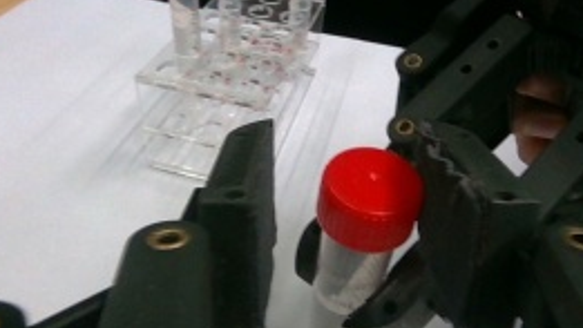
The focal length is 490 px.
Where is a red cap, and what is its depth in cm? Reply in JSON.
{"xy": [371, 184], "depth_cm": 9.7}
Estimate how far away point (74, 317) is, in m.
0.07
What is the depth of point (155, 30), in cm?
46.3
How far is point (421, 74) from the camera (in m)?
0.14
